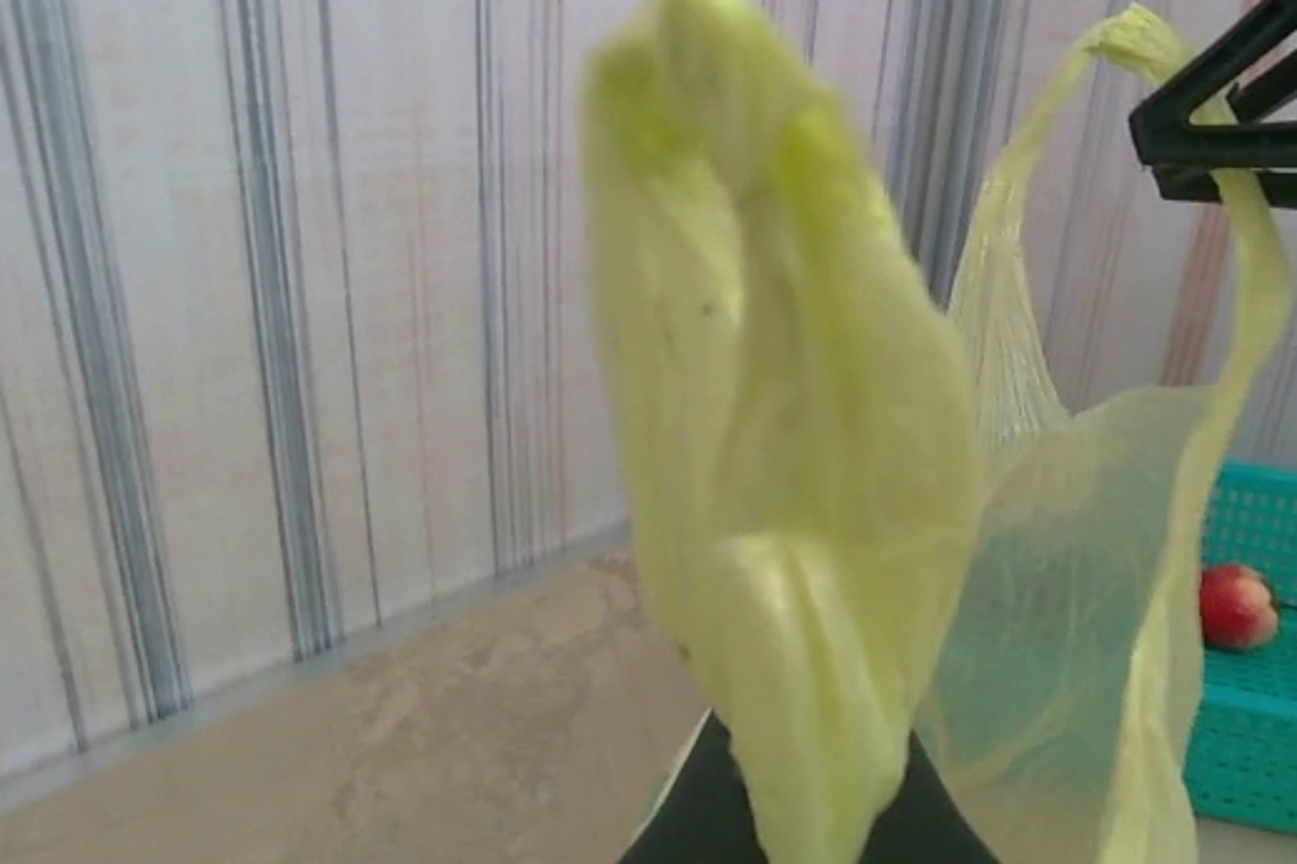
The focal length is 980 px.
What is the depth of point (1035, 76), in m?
0.82
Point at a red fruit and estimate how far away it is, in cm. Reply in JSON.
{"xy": [1235, 594], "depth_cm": 63.3}
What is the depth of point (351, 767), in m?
0.50
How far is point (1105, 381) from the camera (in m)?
0.83
